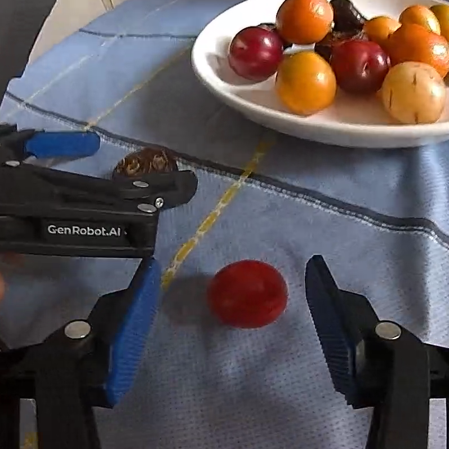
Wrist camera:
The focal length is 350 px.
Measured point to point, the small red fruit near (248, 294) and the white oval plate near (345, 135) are 8.8 cm apart.
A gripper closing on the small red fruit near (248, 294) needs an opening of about 3.2 cm.
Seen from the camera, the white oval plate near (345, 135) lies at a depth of 16.2 cm.
